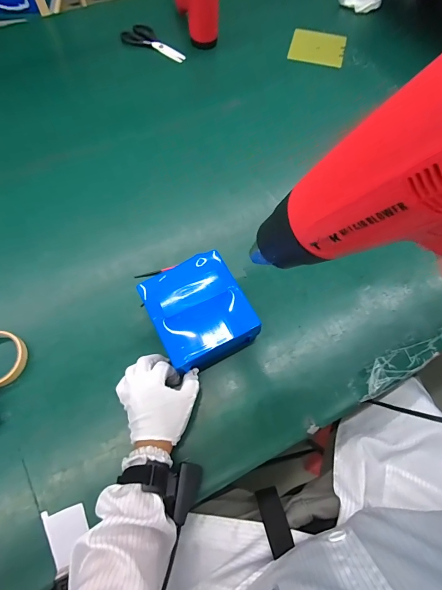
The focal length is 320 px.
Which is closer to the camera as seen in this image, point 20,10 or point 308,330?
point 308,330

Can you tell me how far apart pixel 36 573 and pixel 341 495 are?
0.405 meters

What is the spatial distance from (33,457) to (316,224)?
1.610ft

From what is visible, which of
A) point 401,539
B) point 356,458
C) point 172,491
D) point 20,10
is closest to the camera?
point 401,539

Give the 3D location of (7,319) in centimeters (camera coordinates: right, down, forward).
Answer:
(-35.8, 4.1, 54.0)

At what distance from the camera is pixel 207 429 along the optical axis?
0.475 meters

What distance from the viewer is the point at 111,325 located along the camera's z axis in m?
0.538

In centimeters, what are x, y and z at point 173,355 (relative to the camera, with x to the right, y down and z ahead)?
(-6.7, 8.5, 44.8)

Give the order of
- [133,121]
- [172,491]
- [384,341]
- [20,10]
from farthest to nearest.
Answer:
[20,10]
[133,121]
[384,341]
[172,491]

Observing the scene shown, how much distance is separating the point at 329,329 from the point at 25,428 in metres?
0.490

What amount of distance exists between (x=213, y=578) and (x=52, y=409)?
312mm

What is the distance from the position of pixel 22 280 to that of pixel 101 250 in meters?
0.146

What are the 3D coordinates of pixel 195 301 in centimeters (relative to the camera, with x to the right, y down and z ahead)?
(-3.8, 0.9, 47.2)

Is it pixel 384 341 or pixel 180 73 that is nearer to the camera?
pixel 384 341

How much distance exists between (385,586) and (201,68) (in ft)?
3.172

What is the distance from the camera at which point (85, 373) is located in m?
0.500

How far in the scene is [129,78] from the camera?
0.762 metres

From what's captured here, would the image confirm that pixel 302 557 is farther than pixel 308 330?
No

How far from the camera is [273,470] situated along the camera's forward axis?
1.084 m

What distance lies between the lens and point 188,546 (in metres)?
0.426

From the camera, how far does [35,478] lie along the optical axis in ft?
1.455

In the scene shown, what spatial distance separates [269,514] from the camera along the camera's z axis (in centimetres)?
43.2

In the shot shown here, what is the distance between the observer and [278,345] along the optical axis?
52.7 centimetres
